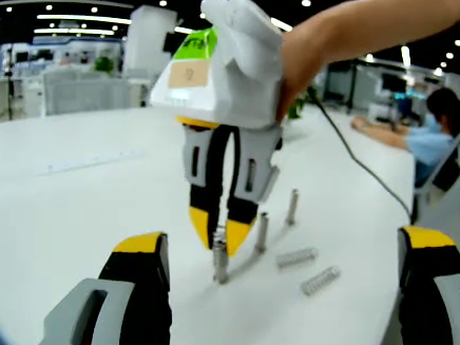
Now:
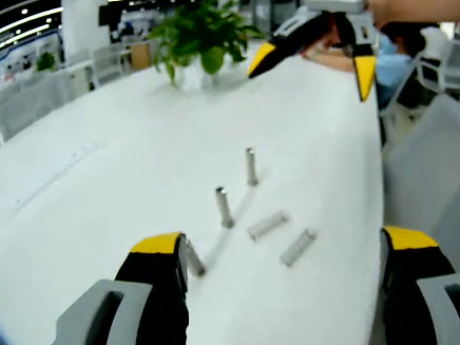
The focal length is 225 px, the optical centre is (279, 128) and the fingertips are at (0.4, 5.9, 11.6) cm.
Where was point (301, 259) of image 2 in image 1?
[321, 292]
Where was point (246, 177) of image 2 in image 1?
[286, 215]
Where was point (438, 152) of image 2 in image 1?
out of view
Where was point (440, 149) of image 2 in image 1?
out of view
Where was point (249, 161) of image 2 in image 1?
[292, 201]
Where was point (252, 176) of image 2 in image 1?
[291, 216]
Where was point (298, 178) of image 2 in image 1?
[331, 227]
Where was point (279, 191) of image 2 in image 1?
[312, 233]
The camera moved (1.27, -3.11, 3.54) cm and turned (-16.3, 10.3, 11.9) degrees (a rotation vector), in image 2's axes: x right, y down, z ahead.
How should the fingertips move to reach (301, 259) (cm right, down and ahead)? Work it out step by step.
Match in image 1: (321, 292)
Lens distortion: too large to triangulate
Depth ≈ 20.8 cm
Right of the camera ≈ 2.3 cm
Down from the camera ≈ 13.9 cm
Offset = (right, down, depth) − fingertips = (2.3, 13.9, 20.8) − (0.4, 5.9, 11.6) = (1.9, 8.0, 9.2) cm
Between the fingers? no
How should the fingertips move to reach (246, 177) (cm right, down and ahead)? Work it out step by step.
Match in image 1: (286, 215)
Lens distortion: too large to triangulate
Depth ≈ 32.9 cm
Right of the camera ≈ -5.0 cm
Down from the camera ≈ 7.3 cm
Offset = (right, down, depth) − fingertips = (-5.0, 7.3, 32.9) − (0.4, 5.9, 11.6) = (-5.4, 1.4, 21.3) cm
Between the fingers? no
